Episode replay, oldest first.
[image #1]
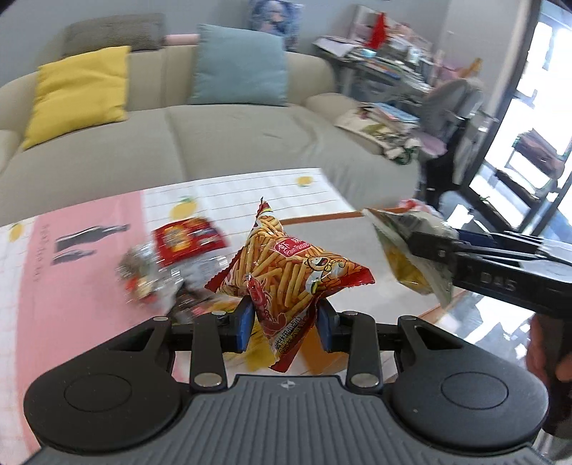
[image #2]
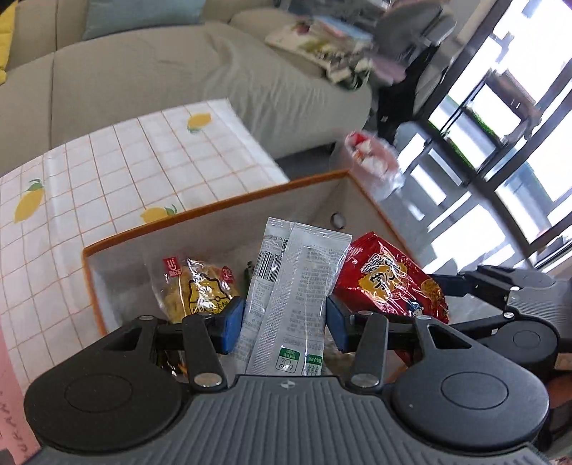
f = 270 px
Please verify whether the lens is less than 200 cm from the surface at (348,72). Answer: yes
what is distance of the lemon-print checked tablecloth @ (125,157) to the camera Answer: That's 33.7 cm.
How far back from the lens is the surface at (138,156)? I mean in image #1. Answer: I'd say 63.5 cm.
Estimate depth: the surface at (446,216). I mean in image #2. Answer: Somewhere near 166.0 cm.
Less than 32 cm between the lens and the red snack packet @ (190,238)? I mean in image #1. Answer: no
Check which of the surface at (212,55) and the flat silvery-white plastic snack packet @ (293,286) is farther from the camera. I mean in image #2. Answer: the surface at (212,55)
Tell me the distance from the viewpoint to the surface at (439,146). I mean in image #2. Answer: 165.8 cm from the camera.
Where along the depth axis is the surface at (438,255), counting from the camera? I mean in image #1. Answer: Roughly 14.8 cm.
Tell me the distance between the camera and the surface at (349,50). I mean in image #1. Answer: The camera is 117.8 cm from the surface at (349,50).
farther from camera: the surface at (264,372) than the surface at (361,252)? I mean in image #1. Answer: no
